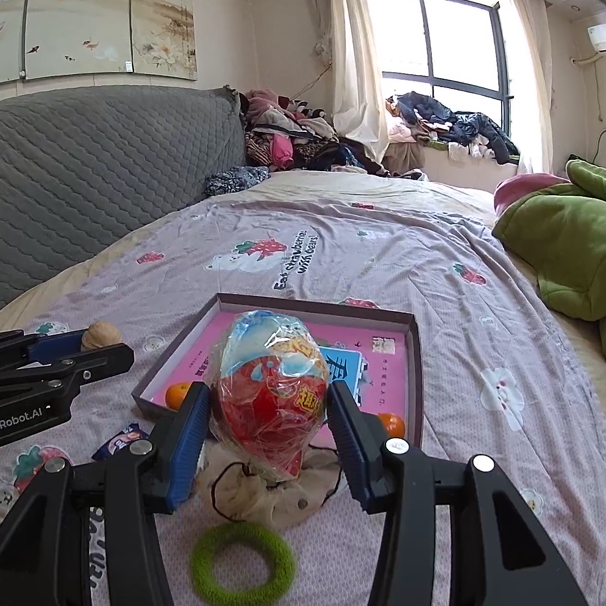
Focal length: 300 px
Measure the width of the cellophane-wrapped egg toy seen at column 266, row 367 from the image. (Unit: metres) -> 0.044m
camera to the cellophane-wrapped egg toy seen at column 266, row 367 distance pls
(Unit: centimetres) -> 10.7cm
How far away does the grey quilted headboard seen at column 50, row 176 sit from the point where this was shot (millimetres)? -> 631mm
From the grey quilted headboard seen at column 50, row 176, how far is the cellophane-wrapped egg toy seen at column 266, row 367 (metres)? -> 0.914m
